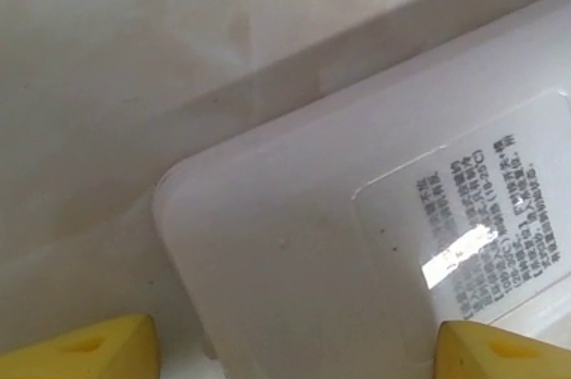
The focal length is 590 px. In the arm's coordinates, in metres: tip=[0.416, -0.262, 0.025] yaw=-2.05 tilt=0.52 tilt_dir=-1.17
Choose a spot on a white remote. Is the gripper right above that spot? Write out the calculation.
White remote: at (422, 218)
Going straight down, the gripper lands at: (297, 347)
Gap right in the picture ≈ 0.016 m
Gap up in the picture ≈ 0.022 m
Picture right, in the arm's axes = (cos(yaw), sin(yaw)) = (cos(-2.05), sin(-2.05)) = (-0.461, -0.887)
Picture up, in the arm's axes = (-sin(yaw), cos(yaw)) = (0.887, -0.461)
Move = gap right * picture right + gap up * picture up = 0.016 * (-0.461, -0.887) + 0.022 * (0.887, -0.461) = (0.012, -0.024) m
Goal = tip + move = (0.416, -0.262) + (0.012, -0.024) = (0.428, -0.286) m
Distance to move = sqrt(0.012^2 + (-0.024)^2) = 0.027 m
Lined up (within 0.02 m)? 0.027 >= 0.02, so no
